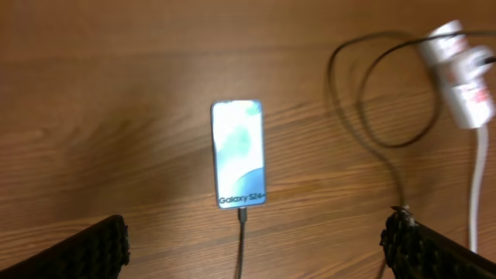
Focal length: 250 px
Only counting the approach direction, the phone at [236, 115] is forward of the fingertip plane by 0.28 meters.
With respect to the gripper tips, the lateral displacement of the phone is 0.02 meters left.
